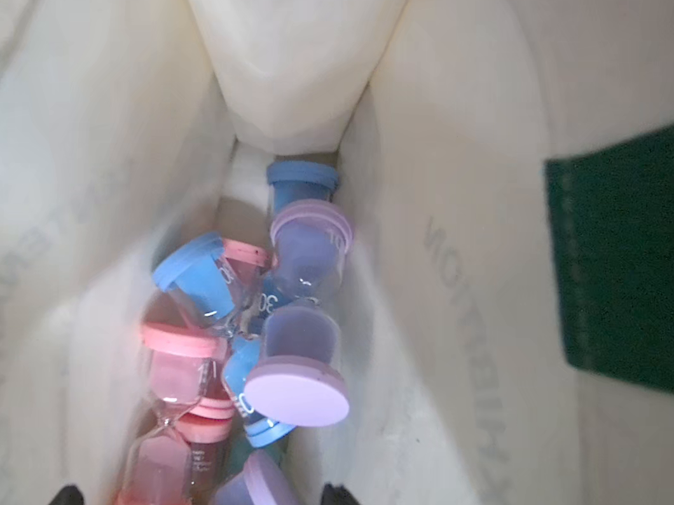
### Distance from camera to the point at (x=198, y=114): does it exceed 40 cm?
No

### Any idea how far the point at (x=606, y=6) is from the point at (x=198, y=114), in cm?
About 15.6 cm apart.

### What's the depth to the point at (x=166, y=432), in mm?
The depth is 217 mm.

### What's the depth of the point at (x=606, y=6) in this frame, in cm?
7.5 cm.

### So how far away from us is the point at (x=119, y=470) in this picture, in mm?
It's 200 mm away.

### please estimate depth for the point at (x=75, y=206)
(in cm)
I'd estimate 12.9 cm.

